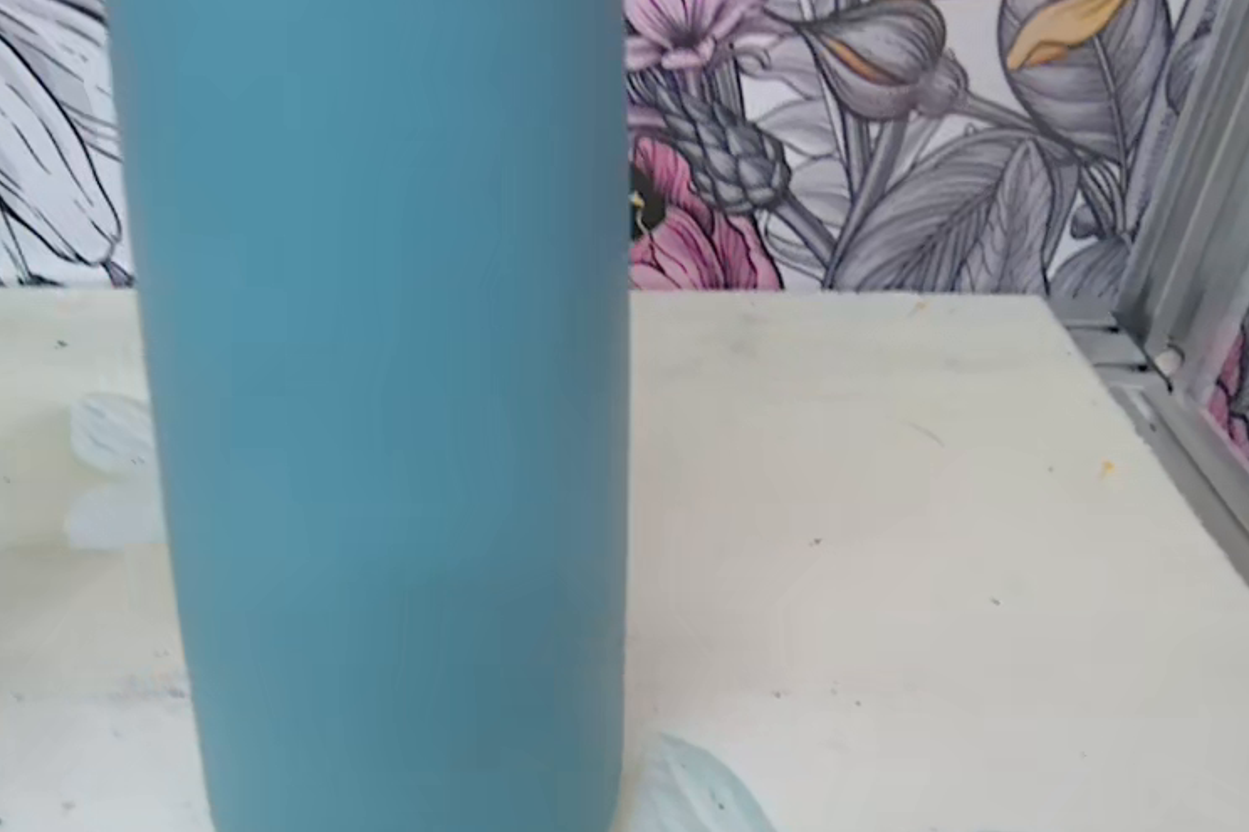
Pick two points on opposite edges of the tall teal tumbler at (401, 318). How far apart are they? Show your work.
True span: about 7.6 cm
Endpoints: (145, 331), (623, 308)
Span in the image = sqrt((623 - 145)^2 + (331 - 308)^2) = 479 px
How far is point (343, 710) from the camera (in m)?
0.206
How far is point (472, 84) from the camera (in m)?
0.149
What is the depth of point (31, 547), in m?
0.348
